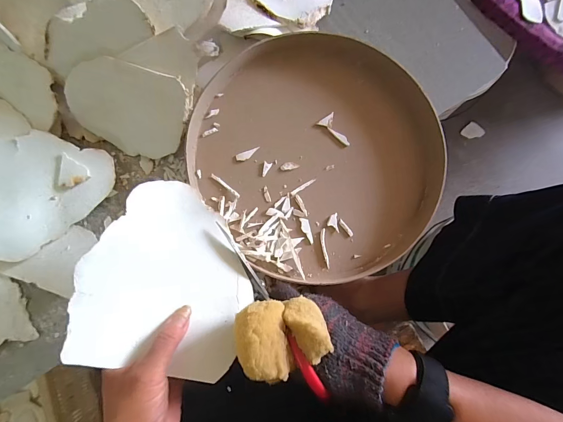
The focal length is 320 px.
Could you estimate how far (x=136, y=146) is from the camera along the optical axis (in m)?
0.400

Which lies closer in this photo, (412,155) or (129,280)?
(129,280)

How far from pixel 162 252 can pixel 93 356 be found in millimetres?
97

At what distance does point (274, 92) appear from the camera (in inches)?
16.18

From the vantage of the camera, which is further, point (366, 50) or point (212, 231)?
point (366, 50)

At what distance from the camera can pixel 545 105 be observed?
0.948 m

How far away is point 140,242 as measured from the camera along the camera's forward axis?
11.80 inches

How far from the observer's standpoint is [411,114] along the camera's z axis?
15.60 inches

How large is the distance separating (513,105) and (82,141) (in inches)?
46.23

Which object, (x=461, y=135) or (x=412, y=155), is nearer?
(x=412, y=155)

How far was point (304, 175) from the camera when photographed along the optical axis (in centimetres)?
40.5

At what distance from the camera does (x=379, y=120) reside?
1.338ft

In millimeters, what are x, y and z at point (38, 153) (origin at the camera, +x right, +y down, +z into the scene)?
(-280, -67, 375)

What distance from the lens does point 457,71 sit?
17.27 inches

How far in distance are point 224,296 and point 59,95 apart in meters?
0.310

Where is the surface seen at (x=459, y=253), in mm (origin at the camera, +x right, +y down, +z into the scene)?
(209, 50, 367)

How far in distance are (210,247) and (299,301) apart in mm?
103

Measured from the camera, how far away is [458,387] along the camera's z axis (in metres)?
0.255

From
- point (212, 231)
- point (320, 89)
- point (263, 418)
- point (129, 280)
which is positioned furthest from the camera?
point (320, 89)

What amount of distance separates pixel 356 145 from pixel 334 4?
0.220m

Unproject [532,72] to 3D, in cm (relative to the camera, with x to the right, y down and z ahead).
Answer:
(76.6, -42.4, 93.3)

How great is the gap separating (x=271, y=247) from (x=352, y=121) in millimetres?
198

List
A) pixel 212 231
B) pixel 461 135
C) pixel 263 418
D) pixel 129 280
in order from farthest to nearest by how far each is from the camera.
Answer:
1. pixel 461 135
2. pixel 263 418
3. pixel 212 231
4. pixel 129 280
